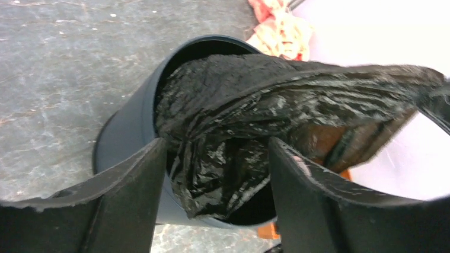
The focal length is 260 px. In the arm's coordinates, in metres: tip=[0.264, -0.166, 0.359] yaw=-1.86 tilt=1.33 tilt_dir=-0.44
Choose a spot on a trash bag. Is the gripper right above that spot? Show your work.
Trash bag: pixel (364, 99)
Spot straight below the gripper: (186, 156)
Gap right in the image ~ 0.076 m
Gap up in the image ~ 0.027 m
Image right, in the arm's axes = (cos(yaw), sin(yaw)) = (cos(-1.86), sin(-1.86)) = (-0.285, -0.958)
Image up, in the arm's axes = (-sin(yaw), cos(yaw)) = (0.958, -0.285)
Move = gap right * image right + gap up * image up = 0.076 * (-0.285, -0.958) + 0.027 * (0.958, -0.285) = (0.004, -0.081) m
Target = tip + move = (0.264, -0.166) + (0.004, -0.081) = (0.268, -0.247) m
Length of the move = sqrt(0.004**2 + (-0.081)**2) = 0.081 m
Lined up (within 0.02 m)? 0.081 >= 0.02, so no
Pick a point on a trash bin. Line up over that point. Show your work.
Trash bin: pixel (111, 149)
Spot straight below the gripper: (186, 156)
Gap right in the image ~ -0.013 m
Gap up in the image ~ 0.050 m
Image right, in the arm's axes = (cos(yaw), sin(yaw)) = (cos(-1.86), sin(-1.86)) = (-0.285, -0.958)
Image up, in the arm's axes = (-sin(yaw), cos(yaw)) = (0.958, -0.285)
Move = gap right * image right + gap up * image up = -0.013 * (-0.285, -0.958) + 0.050 * (0.958, -0.285) = (0.052, -0.002) m
Target = tip + move = (0.264, -0.166) + (0.052, -0.002) = (0.316, -0.168) m
Length of the move = sqrt(0.052**2 + (-0.002)**2) = 0.052 m
Lined up already (within 0.02 m)? 0.052 >= 0.02, so no
